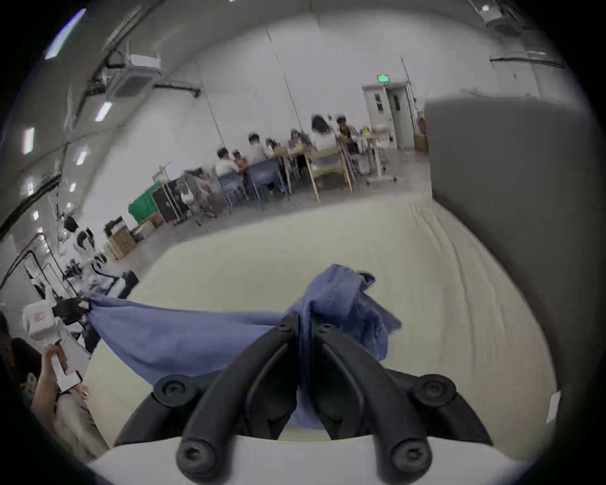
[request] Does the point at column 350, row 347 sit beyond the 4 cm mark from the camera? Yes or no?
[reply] yes
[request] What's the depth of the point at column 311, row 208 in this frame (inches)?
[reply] 92.9 in
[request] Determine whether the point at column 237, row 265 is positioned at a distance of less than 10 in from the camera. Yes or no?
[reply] no
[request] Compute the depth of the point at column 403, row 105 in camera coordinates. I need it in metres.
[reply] 3.909 m
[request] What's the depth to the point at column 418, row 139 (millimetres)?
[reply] 3848 mm
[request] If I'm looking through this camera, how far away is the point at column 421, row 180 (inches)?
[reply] 87.8 in
